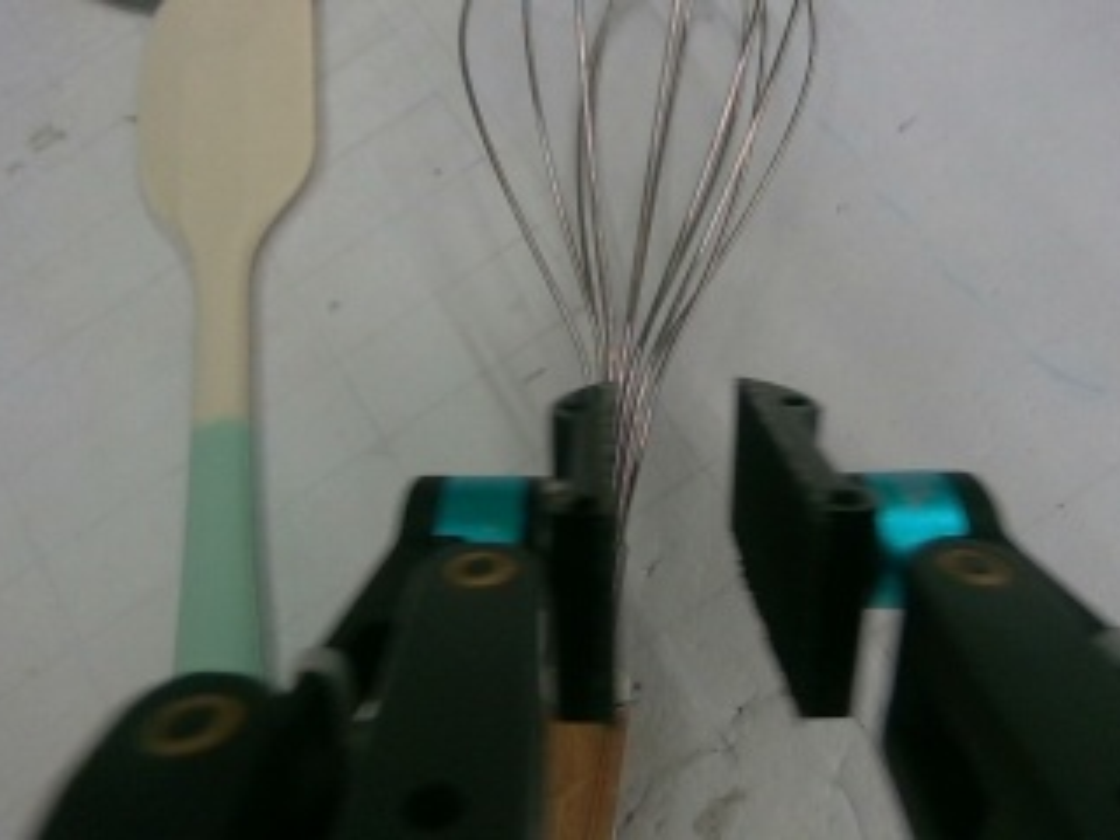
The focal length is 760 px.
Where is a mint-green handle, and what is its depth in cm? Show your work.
Position in the image: (218, 621)
Edge pixels: (187, 549), (257, 549)
Apparent size = 257 - 187 = 70 px
Real size ≈ 1.3 cm
Distance from the camera = focal length * real size / apparent size = 760 * 1.3 / 70 = 14.1 cm
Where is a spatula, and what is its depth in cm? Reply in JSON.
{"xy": [229, 47], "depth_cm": 16.3}
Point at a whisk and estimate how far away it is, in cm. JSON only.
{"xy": [719, 57], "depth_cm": 15.3}
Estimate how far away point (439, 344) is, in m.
0.147
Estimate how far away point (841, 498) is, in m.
0.076
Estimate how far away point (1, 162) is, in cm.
16.8
